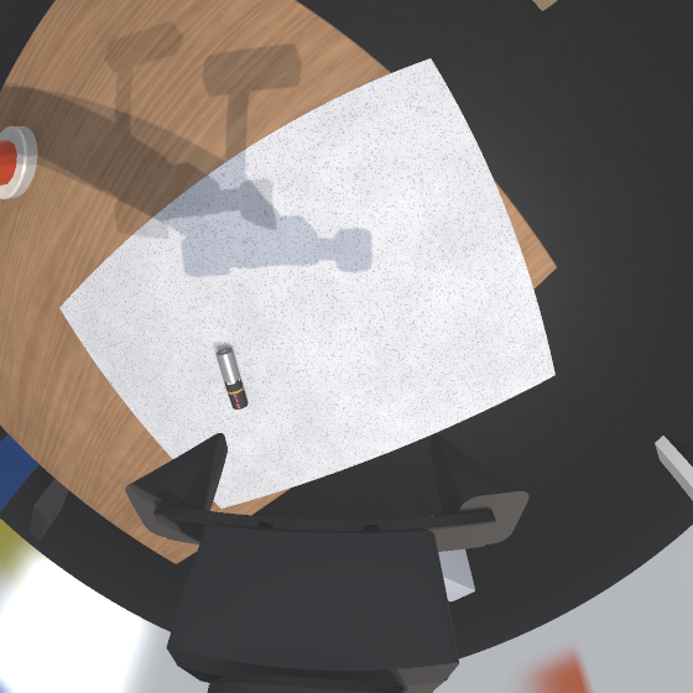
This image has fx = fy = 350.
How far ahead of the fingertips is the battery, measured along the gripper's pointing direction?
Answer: About 7.0 inches.
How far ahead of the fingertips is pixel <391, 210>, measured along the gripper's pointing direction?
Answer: About 7.6 inches.
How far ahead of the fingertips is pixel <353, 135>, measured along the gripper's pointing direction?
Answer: About 7.6 inches.
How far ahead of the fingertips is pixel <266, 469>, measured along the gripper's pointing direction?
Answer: About 7.6 inches.
